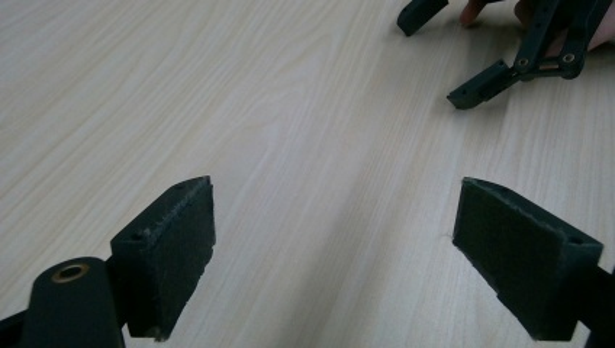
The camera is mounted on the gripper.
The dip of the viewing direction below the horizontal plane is 62 degrees.
